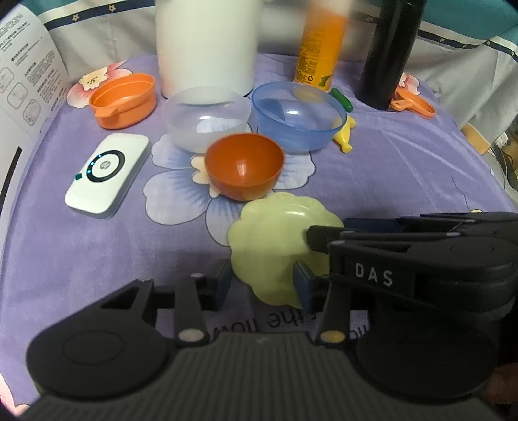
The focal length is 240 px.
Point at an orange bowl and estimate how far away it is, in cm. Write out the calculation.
Pixel: (243, 164)
Opposite edges: (205, 167), (282, 167)
Apparent span = 282 - 205 = 77 px
Real span ≈ 6.1 cm
Distance = focal length × real span / apparent span = 240 × 6.1 / 77 = 19.0 cm
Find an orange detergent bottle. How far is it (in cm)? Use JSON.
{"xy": [326, 19], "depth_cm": 21.5}
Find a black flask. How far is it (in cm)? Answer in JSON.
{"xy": [391, 24], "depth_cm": 23.2}
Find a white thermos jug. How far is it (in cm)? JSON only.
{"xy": [206, 40], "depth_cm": 22.0}
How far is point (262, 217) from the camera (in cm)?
18.9
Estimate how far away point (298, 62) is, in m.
0.284
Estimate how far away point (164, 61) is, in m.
0.246
